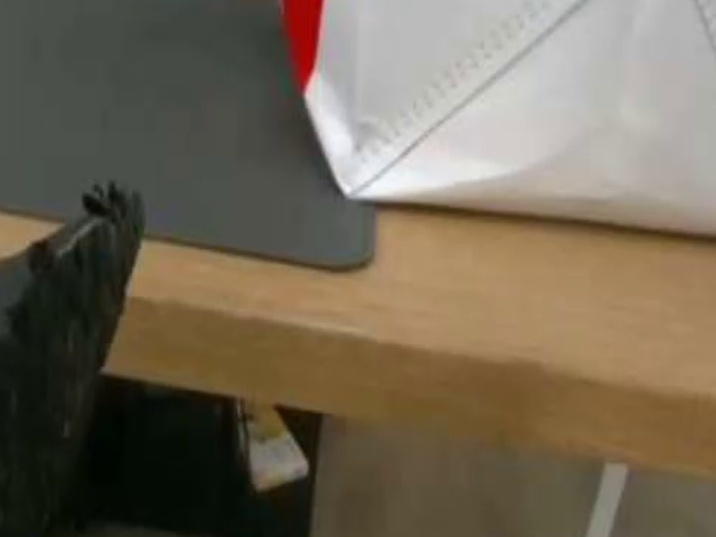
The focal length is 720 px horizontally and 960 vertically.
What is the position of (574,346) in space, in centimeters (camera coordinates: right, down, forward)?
(6.2, 1.7, 20.3)

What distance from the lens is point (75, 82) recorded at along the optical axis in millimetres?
324

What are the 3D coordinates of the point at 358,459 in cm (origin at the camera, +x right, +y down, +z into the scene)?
(0.3, 29.1, 147.0)

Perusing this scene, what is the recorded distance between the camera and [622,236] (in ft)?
0.90

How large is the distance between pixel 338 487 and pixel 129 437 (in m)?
0.40

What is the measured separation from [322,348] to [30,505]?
0.358 feet

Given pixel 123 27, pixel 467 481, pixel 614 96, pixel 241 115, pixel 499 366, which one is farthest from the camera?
pixel 467 481

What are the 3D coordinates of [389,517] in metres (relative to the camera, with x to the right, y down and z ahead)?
(0.061, 0.352, 1.366)

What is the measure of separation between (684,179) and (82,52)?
0.29 m

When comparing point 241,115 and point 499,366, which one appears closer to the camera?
point 499,366

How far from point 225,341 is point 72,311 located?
95 millimetres

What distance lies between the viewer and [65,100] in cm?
30.1

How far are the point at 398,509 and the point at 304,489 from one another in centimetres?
19.8

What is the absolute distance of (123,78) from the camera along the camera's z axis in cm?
33.9

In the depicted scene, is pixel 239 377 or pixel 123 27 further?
pixel 123 27

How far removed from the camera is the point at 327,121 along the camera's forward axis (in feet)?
0.86

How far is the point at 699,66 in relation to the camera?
0.826ft

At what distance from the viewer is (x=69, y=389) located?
102 millimetres

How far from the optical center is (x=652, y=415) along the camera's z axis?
19.3 centimetres

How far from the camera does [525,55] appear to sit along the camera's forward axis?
24.5 cm

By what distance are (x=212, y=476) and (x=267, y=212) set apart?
3.726ft

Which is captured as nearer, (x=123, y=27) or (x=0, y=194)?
(x=0, y=194)

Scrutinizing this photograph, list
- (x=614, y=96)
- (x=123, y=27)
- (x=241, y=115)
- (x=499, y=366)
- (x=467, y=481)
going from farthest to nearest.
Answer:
(x=467, y=481), (x=123, y=27), (x=241, y=115), (x=614, y=96), (x=499, y=366)
